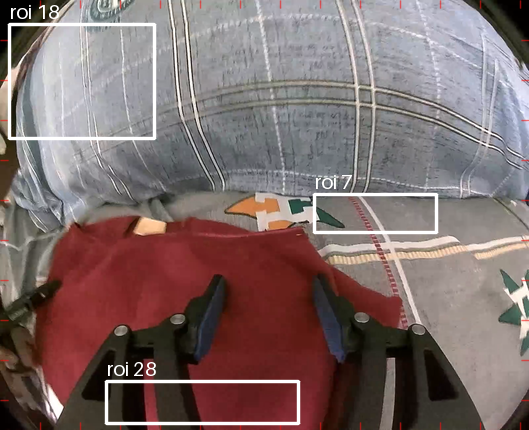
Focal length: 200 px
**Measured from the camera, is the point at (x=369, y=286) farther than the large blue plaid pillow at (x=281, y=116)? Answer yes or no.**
No

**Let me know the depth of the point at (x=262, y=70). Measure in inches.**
5.1

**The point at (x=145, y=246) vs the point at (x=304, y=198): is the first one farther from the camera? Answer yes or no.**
No

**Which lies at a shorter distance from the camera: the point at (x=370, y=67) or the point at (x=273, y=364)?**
point at (x=273, y=364)

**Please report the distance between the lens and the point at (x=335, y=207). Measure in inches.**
6.9

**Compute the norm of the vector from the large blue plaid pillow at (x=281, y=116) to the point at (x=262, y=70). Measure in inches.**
1.7

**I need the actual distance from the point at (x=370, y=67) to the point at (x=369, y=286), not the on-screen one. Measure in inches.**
6.6

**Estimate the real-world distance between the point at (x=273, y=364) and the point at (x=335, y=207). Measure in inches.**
5.4

